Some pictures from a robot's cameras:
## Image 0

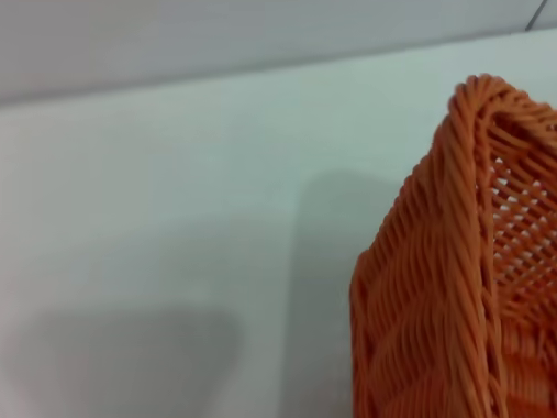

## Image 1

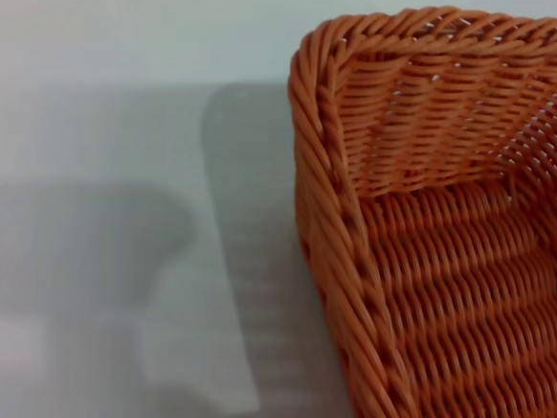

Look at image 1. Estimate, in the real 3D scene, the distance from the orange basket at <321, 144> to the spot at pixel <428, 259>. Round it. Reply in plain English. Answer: Looks like 12 cm.
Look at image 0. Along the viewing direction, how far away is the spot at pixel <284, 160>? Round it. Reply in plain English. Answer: Around 38 cm.
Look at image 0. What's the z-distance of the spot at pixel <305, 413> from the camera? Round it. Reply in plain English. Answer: 31 cm from the camera.
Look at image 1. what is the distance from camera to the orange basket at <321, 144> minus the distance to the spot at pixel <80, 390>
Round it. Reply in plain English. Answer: Estimated -3 cm.
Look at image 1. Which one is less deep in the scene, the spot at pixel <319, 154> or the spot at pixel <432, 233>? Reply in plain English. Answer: I'd say the spot at pixel <319, 154>.
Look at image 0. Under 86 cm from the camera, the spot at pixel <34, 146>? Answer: yes
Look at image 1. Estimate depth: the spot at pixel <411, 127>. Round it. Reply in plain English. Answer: About 25 cm.
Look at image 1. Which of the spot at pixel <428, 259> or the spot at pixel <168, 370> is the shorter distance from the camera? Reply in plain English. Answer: The spot at pixel <168, 370> is nearer.
